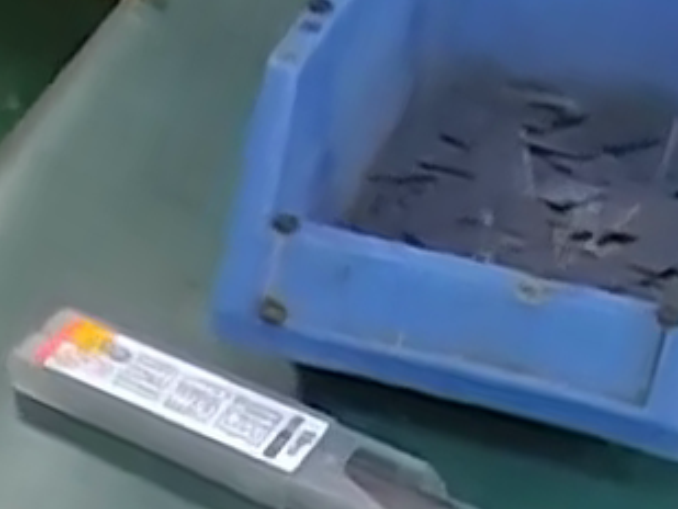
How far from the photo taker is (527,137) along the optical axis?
46.8 centimetres

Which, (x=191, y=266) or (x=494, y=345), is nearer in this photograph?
(x=494, y=345)

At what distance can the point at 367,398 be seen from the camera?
36.8 cm

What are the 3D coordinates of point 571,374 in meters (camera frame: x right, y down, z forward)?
(0.053, 0.027, 0.342)

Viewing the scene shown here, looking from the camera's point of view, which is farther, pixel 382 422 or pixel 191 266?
pixel 191 266

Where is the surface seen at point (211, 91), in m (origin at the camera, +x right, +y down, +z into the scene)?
(-0.042, -0.054, 0.502)

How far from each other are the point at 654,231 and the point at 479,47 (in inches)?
3.56

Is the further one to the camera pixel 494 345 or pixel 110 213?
pixel 110 213

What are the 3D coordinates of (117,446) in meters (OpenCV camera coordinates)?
(-0.054, 0.047, 0.366)

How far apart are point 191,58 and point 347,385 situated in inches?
7.58

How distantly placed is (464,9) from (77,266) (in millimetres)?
144

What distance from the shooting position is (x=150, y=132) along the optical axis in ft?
1.581

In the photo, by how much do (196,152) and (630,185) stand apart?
0.437ft

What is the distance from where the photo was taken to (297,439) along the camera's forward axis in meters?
0.352

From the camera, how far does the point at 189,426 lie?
35.5cm

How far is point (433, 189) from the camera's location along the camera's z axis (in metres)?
0.440

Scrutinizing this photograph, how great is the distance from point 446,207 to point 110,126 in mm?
118

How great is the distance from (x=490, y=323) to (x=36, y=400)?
0.118 metres

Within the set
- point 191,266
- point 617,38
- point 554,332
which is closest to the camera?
point 554,332

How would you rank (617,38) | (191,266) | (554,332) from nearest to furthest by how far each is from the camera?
(554,332) < (191,266) < (617,38)

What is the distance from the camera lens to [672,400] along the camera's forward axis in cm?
33.3

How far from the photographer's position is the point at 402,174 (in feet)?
1.468

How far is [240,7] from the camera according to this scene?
54.8 centimetres
